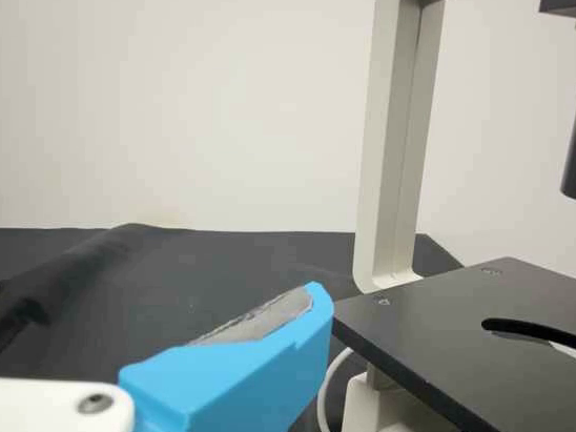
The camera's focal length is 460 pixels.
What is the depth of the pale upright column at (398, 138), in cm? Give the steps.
Real size ~ 4.7 cm
Opposite edges: (362, 135), (427, 142)
Size in the image = sqrt((427 - 362)**2 + (142 - 135)**2) = 65 px
Distance = focal length * real size / size in the image = 460 * 4.7 / 65 = 33.3 cm
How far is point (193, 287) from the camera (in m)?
0.736
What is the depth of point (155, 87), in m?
0.883
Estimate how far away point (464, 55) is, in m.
0.794
